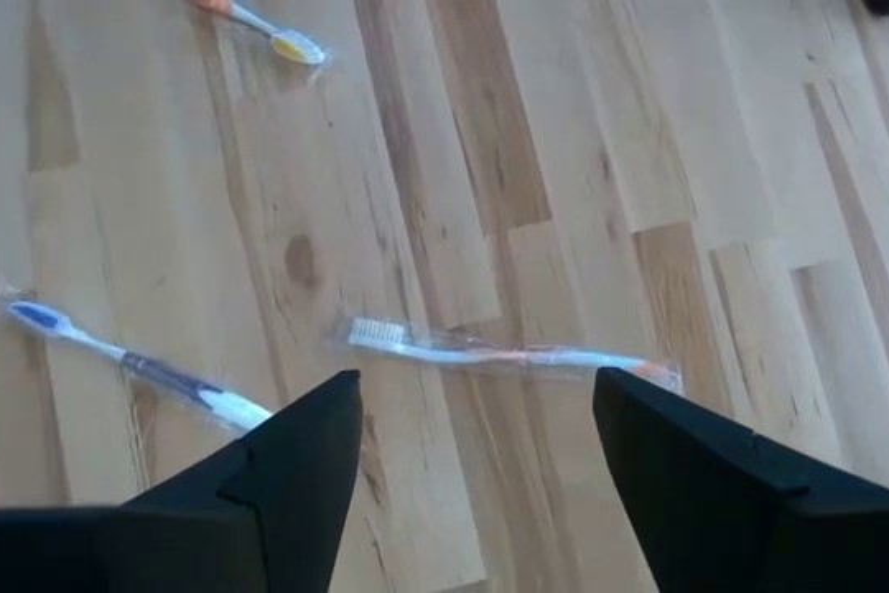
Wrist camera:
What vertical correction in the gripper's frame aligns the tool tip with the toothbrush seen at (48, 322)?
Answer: 6.6 cm down
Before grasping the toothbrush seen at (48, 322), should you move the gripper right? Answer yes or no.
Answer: No
